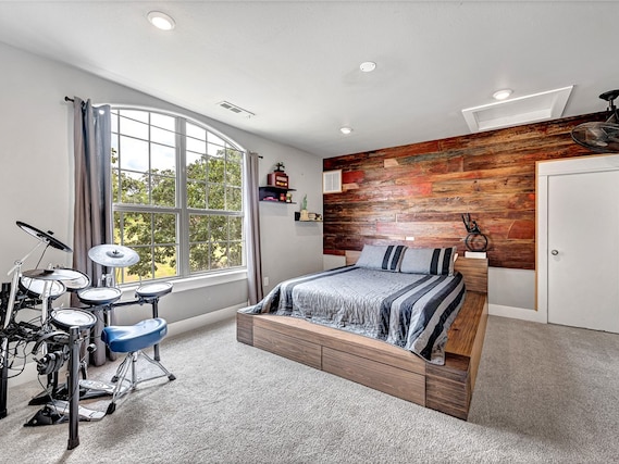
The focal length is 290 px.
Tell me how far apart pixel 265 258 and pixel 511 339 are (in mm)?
3070

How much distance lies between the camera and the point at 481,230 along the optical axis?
3.81m

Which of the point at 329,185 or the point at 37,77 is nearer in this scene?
the point at 37,77

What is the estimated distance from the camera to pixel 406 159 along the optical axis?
442 centimetres

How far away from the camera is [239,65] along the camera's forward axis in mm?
2316

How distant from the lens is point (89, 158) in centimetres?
244

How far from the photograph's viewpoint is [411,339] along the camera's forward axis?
1.98m

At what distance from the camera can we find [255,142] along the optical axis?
157 inches

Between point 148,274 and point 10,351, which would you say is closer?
point 10,351

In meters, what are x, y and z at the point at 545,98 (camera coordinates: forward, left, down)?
(2.94, -2.46, -1.39)

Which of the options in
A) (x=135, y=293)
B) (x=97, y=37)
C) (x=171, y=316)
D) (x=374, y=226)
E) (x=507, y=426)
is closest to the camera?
(x=507, y=426)

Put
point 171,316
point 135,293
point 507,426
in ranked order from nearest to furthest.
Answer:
point 507,426 → point 135,293 → point 171,316

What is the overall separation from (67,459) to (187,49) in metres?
2.60

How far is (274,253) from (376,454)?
3056 mm

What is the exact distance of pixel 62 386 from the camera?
204 cm

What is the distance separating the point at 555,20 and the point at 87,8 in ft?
9.34

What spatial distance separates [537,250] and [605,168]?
1.09 metres

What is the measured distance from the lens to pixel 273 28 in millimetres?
1880

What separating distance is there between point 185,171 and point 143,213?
0.65 metres

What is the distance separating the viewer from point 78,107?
238 centimetres

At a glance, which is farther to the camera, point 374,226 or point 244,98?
point 374,226

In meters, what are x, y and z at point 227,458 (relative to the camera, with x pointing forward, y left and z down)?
(1.50, 0.42, 1.17)

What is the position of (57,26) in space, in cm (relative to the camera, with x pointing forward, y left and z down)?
(193, 166, -135)
